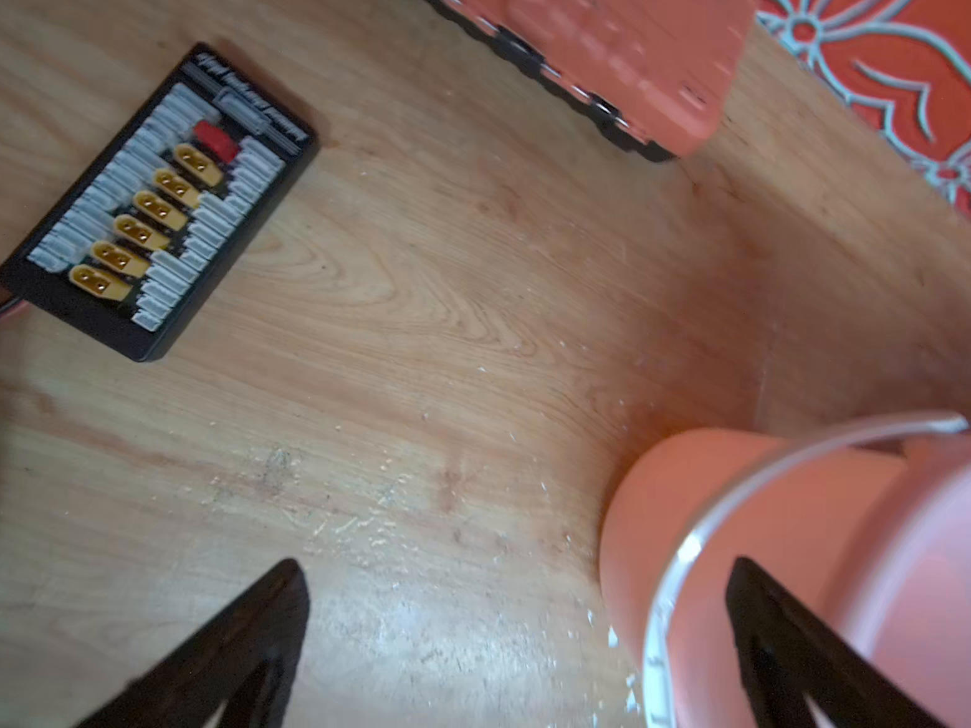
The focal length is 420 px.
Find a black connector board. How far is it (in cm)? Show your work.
Position in the image: (127, 256)
Endpoints: (71, 324), (258, 86)
Size in pixels = √((258 − 71)² + (324 − 86)²) = 303 px
Physical size ≈ 14.5 cm
Depth = focal length × physical size ÷ size in pixels = 420 × 14.5 ÷ 303 = 20.1 cm
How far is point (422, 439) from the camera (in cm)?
27.0
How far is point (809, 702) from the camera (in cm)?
7.1
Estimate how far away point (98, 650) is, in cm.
21.7
